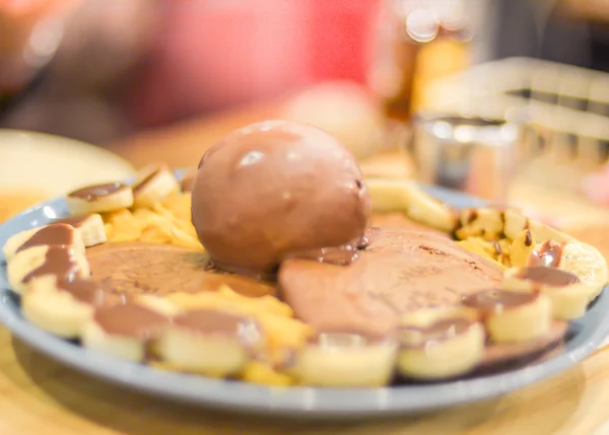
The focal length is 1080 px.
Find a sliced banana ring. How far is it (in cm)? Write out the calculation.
Position in the image: (345, 360)
Endpoints: (293, 362), (395, 358)
Size in pixels = √((395 − 293)² + (362 − 358)²) = 102 px
Real size ≈ 3.0 cm
Depth = focal length × real size ÷ size in pixels = 1080 × 3.0 ÷ 102 = 31.8 cm
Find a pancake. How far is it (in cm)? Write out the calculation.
Position in the image: (400, 290)
Endpoints: (280, 272), (566, 324)
Size in pixels = √((566 − 280)² + (324 − 272)²) = 291 px
Real size ≈ 9.9 cm
Depth = focal length × real size ÷ size in pixels = 1080 × 9.9 ÷ 291 = 36.7 cm
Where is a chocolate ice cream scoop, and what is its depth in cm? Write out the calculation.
Position in the image: (277, 196)
Endpoints: (192, 216), (362, 175)
Size in pixels = √((362 − 192)² + (216 − 175)²) = 175 px
Real size ≈ 6.2 cm
Depth = focal length × real size ÷ size in pixels = 1080 × 6.2 ÷ 175 = 38.3 cm
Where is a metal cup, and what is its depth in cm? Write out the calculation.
Position in the image: (467, 153)
Endpoints: (413, 140), (517, 165)
Size in pixels = √((517 − 413)² + (165 − 140)²) = 107 px
Real size ≈ 5.8 cm
Depth = focal length × real size ÷ size in pixels = 1080 × 5.8 ÷ 107 = 58.5 cm
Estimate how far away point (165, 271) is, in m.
0.39
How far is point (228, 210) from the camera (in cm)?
37.7
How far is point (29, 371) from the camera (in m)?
0.36
